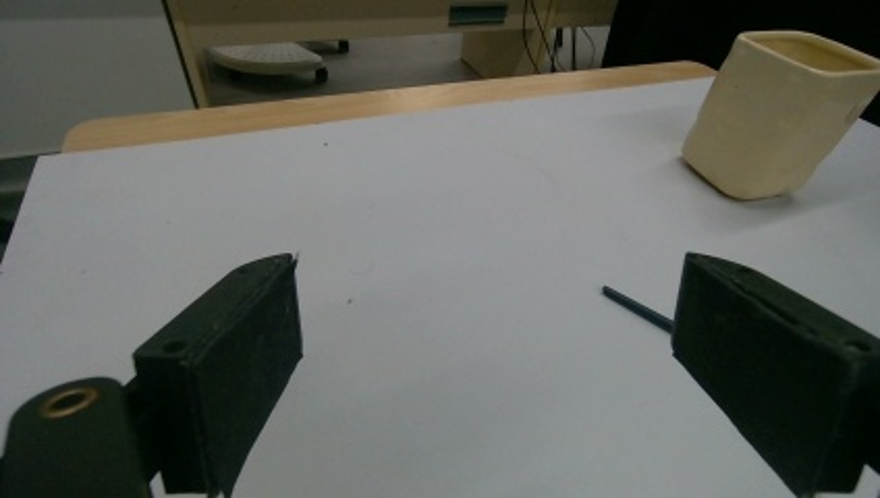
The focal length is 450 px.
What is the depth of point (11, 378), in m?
0.21
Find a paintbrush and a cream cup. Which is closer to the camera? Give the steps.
Paintbrush: at (636, 308), depth ≈ 27.2 cm
Cream cup: at (777, 113), depth ≈ 31.6 cm
Depths: 27.2 < 31.6
Closer to the camera: paintbrush
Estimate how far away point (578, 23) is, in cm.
163.3
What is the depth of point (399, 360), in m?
0.23
